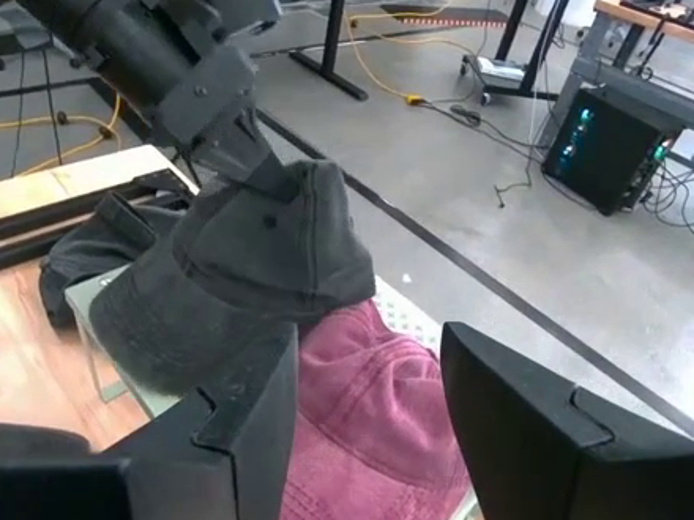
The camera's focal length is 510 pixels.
### What depth does the camera see the hat located at (261,262) at?
34.7 cm.

### How far do I need to slide sideways to line up with the hat located at (261,262)?
Left 5.7 cm.

